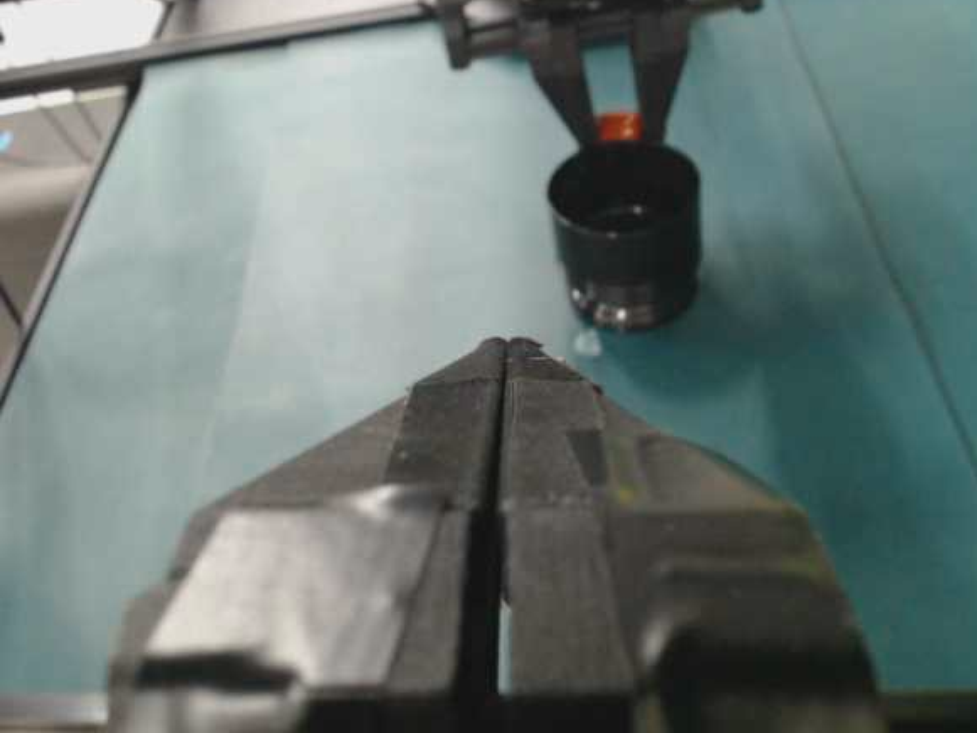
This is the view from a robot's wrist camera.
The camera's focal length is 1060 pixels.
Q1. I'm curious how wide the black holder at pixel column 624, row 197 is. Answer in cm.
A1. About 6.4 centimeters, judging by the image.

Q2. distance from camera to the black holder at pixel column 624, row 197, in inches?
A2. Roughly 20.0 inches from the viewpoint.

